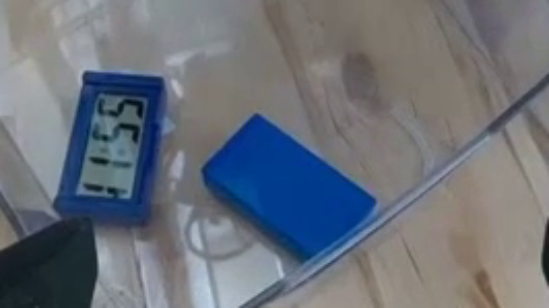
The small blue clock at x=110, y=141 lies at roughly 270 mm from the camera.
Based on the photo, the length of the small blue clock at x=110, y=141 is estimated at 64 mm.
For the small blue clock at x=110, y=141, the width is 38 mm.
